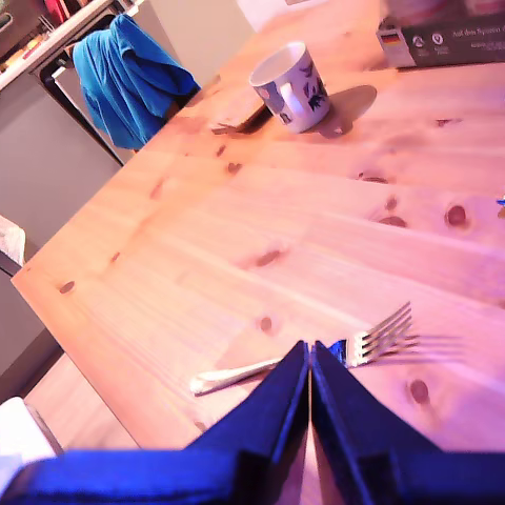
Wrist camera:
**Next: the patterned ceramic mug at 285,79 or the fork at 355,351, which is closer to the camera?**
The fork.

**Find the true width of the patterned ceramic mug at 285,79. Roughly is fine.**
8 cm.

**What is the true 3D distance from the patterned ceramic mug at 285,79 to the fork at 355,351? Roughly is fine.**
36 cm.

